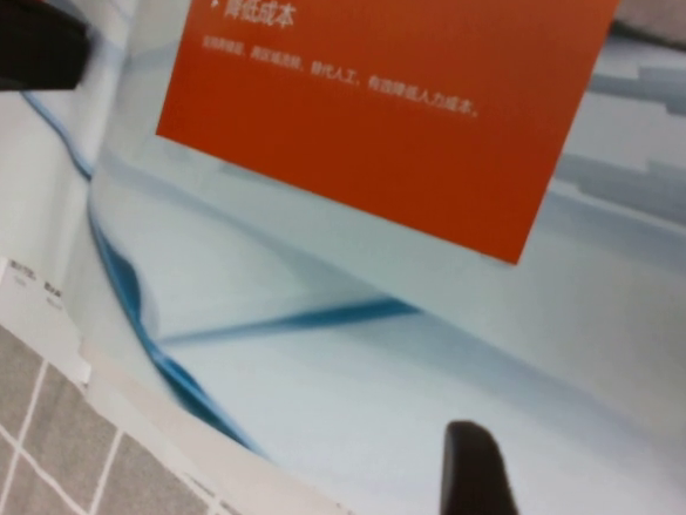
Q: Let me check the distance from the pale blue paper at pixel x=343, y=373 to the spot at pixel x=99, y=181.
A: 113 millimetres
Q: Between the spot at pixel x=99, y=75 and the spot at pixel x=408, y=406, which is at greater depth?
A: the spot at pixel x=99, y=75
Q: How far off is the spot at pixel x=99, y=181 from whoever took this picture?
A: 236 millimetres
Q: In this picture, how far from the camera is the spot at pixel x=667, y=217?
A: 145 millimetres
